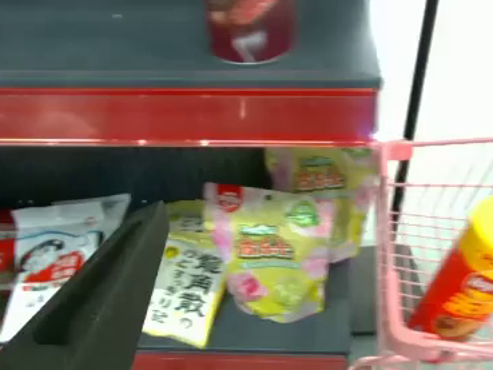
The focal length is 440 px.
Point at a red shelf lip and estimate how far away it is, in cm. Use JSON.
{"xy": [90, 116], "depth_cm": 32.2}
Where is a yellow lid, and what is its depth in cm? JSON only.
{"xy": [490, 211], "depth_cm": 37.5}
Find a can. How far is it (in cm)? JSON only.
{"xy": [476, 279], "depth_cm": 38.9}
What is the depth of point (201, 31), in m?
0.368
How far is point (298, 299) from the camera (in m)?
0.634
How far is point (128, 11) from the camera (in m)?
0.407
